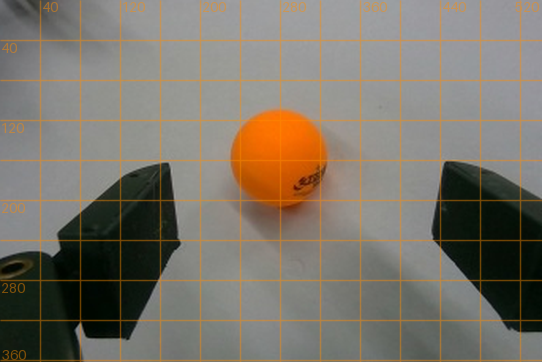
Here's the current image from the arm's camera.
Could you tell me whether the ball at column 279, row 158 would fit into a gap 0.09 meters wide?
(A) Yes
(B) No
A
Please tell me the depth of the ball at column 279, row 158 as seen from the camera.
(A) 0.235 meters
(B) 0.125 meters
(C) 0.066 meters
B
